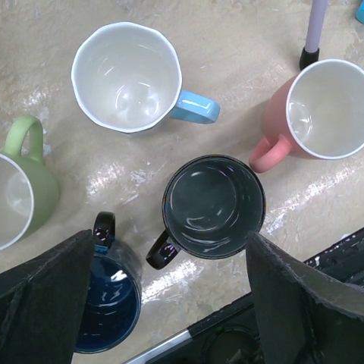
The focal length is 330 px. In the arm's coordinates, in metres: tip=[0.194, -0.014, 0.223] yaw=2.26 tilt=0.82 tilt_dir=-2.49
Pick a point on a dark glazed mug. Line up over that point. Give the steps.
Dark glazed mug: pixel (213, 206)
Where the gripper would land: (170, 209)
Gap right in the picture ~ 0.047 m
Gap up in the picture ~ -0.004 m
Picture right, in the arm's axes = (cos(yaw), sin(yaw)) = (cos(2.26), sin(2.26)) = (-0.636, 0.772)
Picture up, in the arm's axes = (-sin(yaw), cos(yaw)) = (-0.772, -0.636)
Move = gap right * picture right + gap up * picture up = 0.047 * (-0.636, 0.772) + (-0.004) * (-0.772, -0.636) = (-0.027, 0.039) m
Target = tip + move = (0.194, -0.014) + (-0.027, 0.039) = (0.167, 0.025) m
Length of the move = sqrt((-0.027)**2 + 0.039**2) = 0.047 m
Lined up before the move (within 0.02 m)? 0.047 >= 0.02, so no
